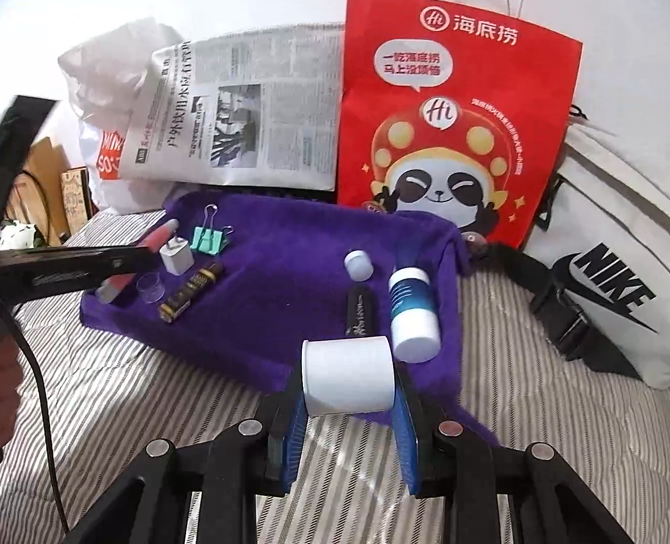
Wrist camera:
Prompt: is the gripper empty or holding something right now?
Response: holding something

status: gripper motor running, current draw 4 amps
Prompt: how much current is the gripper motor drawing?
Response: 4 amps

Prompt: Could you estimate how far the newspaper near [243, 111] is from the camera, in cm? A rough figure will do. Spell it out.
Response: Thirty-two centimetres.

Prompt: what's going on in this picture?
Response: a black gripper holds a white cylinder over a striped bed, where small items lie on a purple cloth in front of some bags and a newspaper.

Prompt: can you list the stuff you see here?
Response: gripper, white cylinder, purple cloth, white bottle, binder clip, small white cube, newspaper, red bag, nike bag, striped bedding

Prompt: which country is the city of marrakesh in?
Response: morocco

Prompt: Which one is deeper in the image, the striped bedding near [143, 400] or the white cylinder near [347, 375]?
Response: The striped bedding.

